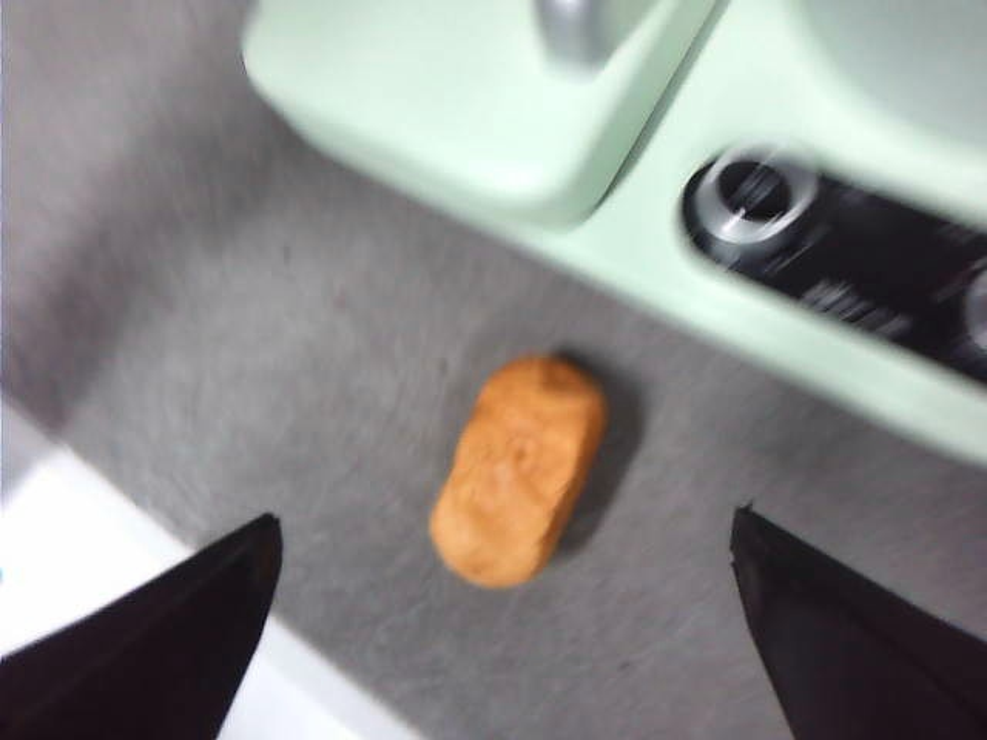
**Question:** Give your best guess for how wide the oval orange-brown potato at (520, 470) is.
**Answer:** 2.0 inches

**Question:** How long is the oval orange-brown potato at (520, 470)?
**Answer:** 3.7 inches

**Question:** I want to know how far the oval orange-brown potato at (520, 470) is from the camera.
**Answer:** 10.1 inches

